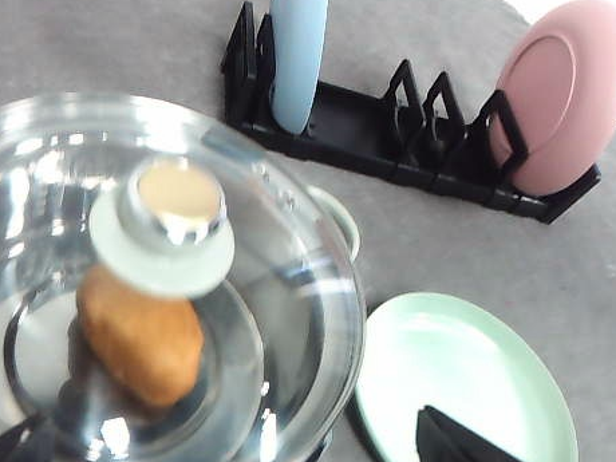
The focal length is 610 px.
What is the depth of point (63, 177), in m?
0.370
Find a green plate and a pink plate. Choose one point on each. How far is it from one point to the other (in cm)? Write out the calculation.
Green plate: pixel (468, 387), depth ≈ 53.2 cm
Pink plate: pixel (564, 91), depth ≈ 59.5 cm
Gap across the image ≈ 30.0 cm
Depth gap = 59.5 − 53.2 = 6.3 cm
Total distance = √(gap across the image² + depth gap²) = √(30.0² + 6.3²) = 30.7 cm
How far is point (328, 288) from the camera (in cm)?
36.5
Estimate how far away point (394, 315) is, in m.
0.533
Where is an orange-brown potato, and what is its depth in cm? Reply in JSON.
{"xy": [141, 336], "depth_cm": 33.4}
